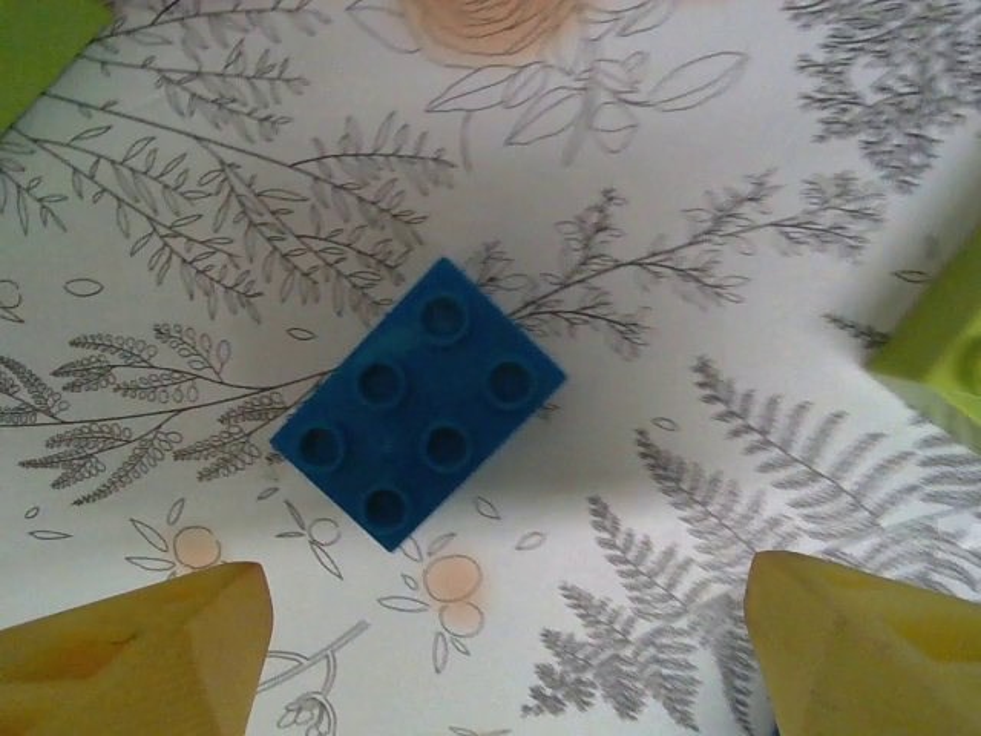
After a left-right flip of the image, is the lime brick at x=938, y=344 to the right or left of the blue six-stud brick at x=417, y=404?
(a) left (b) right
(a) left
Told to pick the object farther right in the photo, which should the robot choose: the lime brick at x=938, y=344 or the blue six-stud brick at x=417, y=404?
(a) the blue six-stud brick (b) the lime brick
(b) the lime brick
